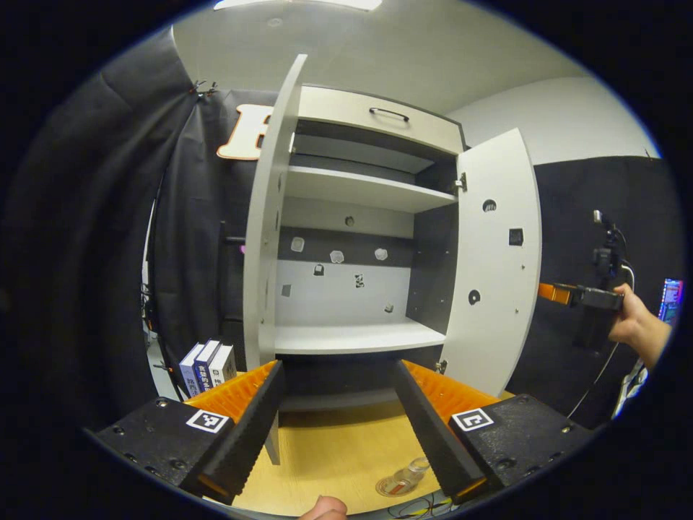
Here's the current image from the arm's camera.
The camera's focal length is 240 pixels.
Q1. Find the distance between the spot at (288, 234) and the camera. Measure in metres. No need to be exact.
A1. around 0.70 m

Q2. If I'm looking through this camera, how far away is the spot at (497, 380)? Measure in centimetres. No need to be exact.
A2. around 34 cm

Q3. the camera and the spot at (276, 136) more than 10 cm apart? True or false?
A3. true

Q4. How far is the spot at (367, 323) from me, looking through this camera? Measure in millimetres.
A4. around 706 mm

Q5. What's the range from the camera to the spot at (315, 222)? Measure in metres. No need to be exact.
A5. around 0.72 m

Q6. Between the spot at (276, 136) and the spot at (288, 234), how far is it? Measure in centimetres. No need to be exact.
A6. around 52 cm

